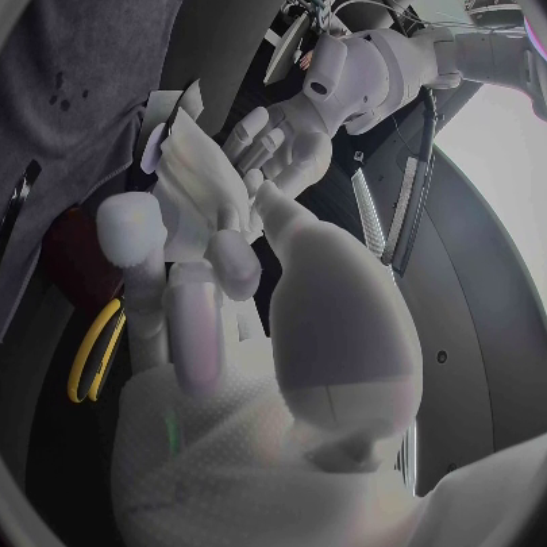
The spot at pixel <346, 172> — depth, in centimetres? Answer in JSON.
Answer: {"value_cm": 214.2}
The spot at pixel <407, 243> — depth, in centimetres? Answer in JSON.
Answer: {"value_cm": 54.4}
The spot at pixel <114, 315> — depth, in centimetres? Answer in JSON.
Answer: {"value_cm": 13.6}
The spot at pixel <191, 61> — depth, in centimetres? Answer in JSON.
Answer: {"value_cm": 20.1}
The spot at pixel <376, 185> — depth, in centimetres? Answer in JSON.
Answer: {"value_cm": 178.1}
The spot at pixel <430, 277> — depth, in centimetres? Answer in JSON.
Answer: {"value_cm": 106.1}
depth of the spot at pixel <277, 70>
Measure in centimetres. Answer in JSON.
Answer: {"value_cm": 109.6}
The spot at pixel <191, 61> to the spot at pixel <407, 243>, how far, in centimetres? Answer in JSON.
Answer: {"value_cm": 73.7}
